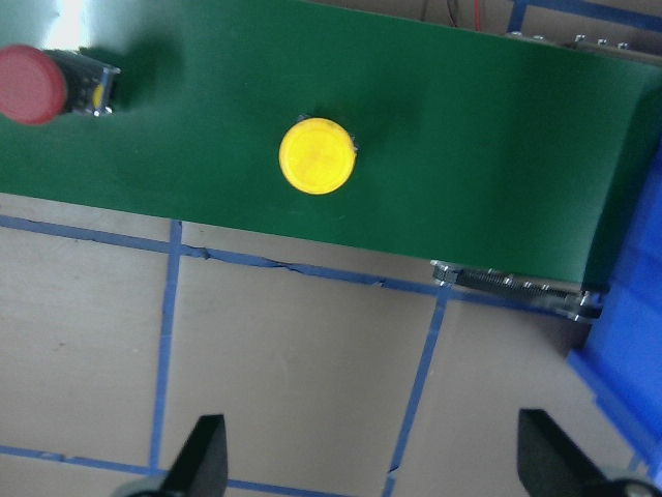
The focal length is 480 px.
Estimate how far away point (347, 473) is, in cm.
48.6
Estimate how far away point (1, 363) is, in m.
0.44
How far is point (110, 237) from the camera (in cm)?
40.6
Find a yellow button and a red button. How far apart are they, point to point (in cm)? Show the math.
Yellow button: at (318, 152), depth ≈ 27.2 cm
Red button: at (33, 85), depth ≈ 25.4 cm
Offset in the image plane ≈ 15.4 cm
Depth offset = 27.2 - 25.4 = 1.8 cm
Straight-line distance = sqrt(offset in the image plane^2 + depth offset^2) = sqrt(15.4^2 + 1.8^2) = 15.5 cm
